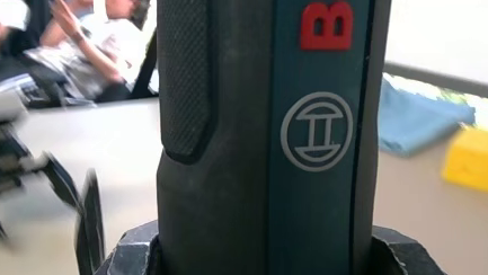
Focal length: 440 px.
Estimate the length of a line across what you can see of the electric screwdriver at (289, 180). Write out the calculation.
True span ≈ 3.5 cm
Edge pixels: (158, 180), (374, 180)
Apparent span = 374 − 158 = 216 px
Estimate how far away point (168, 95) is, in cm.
6.6
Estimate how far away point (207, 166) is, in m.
0.065
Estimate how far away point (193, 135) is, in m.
0.065
